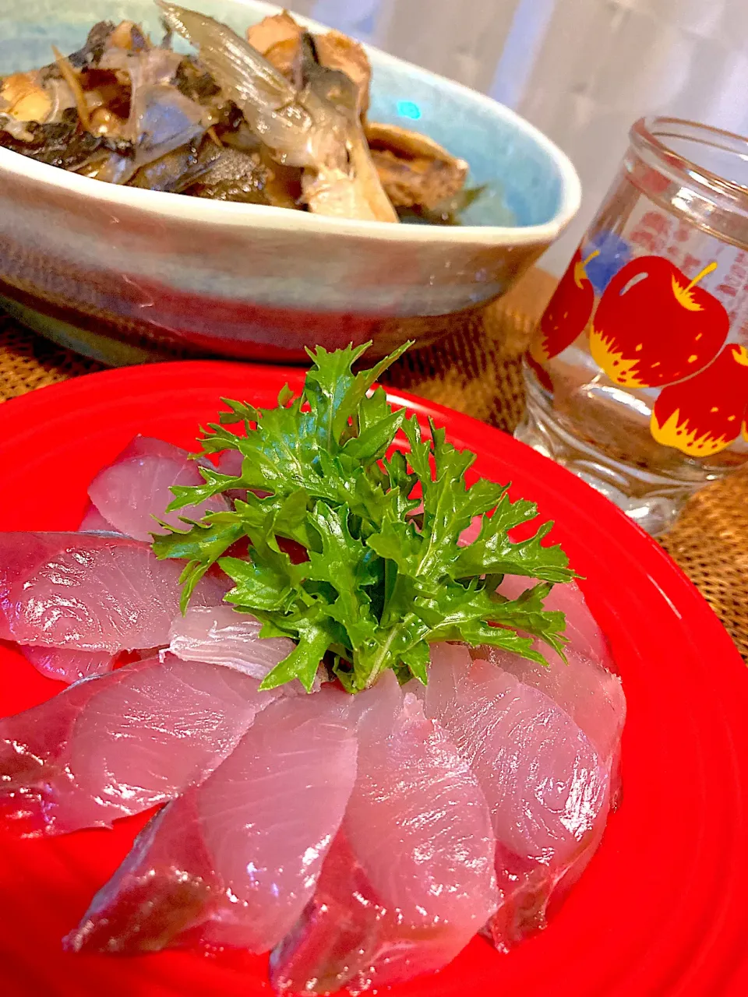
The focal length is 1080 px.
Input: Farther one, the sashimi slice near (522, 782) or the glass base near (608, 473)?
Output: The glass base, it's more distant.
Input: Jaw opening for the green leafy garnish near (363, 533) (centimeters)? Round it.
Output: Maybe 8 centimeters.
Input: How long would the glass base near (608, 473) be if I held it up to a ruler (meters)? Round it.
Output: Roughly 0.05 meters.
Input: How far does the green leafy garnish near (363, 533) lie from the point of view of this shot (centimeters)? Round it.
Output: Approximately 20 centimeters.
